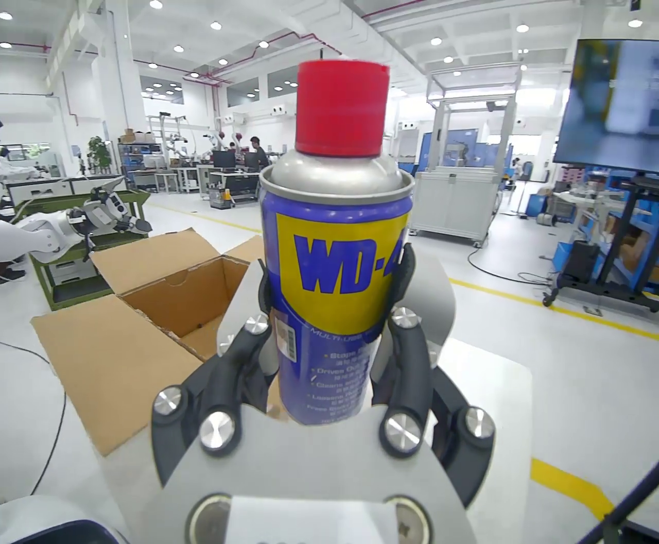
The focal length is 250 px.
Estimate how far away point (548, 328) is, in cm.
158.4
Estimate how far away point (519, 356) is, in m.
1.365
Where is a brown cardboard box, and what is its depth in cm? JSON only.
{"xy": [113, 350], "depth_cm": 29.5}
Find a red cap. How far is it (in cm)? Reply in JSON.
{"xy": [342, 97], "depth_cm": 7.3}
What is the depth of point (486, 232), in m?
3.042
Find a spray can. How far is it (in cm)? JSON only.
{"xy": [335, 203], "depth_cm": 7.9}
